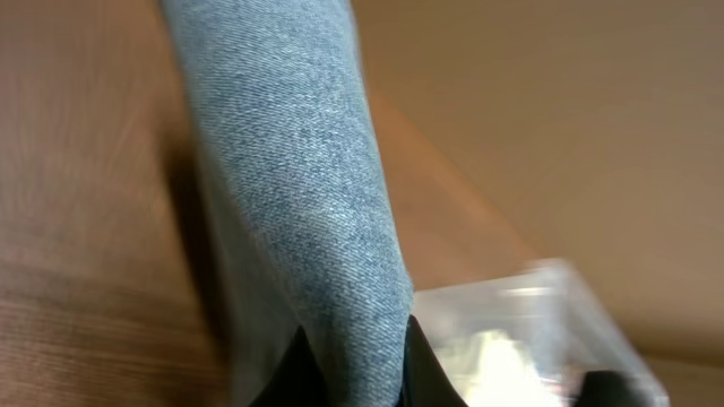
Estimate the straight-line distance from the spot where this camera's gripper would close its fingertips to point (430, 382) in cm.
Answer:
3.6

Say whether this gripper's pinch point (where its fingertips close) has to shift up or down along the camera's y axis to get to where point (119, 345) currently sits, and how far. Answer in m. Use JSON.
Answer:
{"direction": "down", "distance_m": 0.036}

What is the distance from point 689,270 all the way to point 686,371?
1.938ft

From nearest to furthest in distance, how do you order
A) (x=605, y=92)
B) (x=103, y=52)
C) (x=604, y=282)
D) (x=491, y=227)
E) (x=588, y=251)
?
(x=103, y=52) < (x=605, y=92) < (x=491, y=227) < (x=588, y=251) < (x=604, y=282)

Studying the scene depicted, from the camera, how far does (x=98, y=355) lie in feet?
0.57

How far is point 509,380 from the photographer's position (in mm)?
293

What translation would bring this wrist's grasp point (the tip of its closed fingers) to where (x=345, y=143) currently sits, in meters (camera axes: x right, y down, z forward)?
(-0.003, -0.049, -0.003)

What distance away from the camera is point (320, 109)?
0.09 metres

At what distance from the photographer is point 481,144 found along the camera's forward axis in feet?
1.29

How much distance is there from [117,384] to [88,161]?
11.1 cm

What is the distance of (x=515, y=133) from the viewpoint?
36.8 centimetres

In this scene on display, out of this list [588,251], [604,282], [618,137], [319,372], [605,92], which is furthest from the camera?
[604,282]

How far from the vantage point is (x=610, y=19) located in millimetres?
244

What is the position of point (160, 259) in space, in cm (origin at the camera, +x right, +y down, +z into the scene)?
(-11.1, 3.0, 20.0)

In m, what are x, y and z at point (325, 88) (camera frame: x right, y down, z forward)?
(-0.009, -0.029, 0.092)

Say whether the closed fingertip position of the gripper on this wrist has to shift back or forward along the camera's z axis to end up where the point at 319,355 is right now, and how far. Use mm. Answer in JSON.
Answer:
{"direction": "back", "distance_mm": 22}

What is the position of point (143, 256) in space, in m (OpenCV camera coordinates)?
(-0.117, 0.027, 0.194)

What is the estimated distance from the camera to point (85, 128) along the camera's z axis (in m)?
0.18

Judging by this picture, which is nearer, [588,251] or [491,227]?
[491,227]

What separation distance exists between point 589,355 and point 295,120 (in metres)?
0.45

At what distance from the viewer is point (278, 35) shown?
8.8cm

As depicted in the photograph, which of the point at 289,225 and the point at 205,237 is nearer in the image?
the point at 289,225

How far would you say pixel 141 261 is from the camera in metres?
0.19

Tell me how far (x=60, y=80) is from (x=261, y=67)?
0.530 feet

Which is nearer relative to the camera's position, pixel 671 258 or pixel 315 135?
pixel 315 135

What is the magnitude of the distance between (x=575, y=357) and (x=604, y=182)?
20.0 cm

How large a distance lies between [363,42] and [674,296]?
701mm
